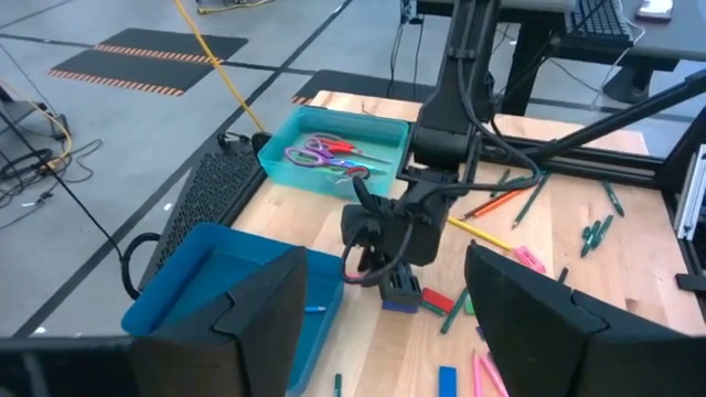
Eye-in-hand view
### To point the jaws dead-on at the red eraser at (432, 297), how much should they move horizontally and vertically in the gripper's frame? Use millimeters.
101mm right, 254mm down

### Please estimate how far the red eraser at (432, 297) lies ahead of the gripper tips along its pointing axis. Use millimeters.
347mm

